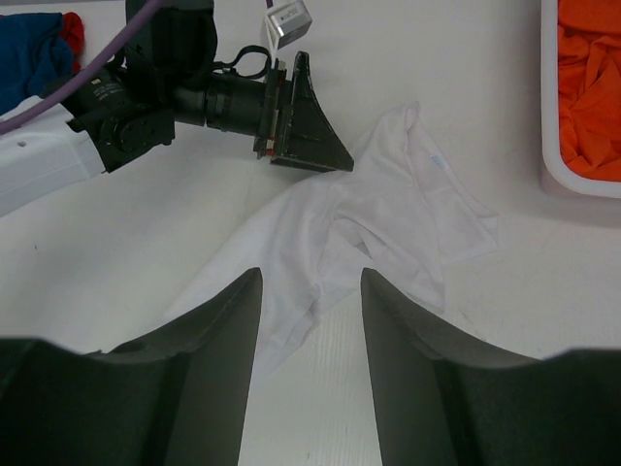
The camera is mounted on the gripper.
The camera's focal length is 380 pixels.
The distance separating the cloth at (589, 23) from the fingertips is 439 millimeters.
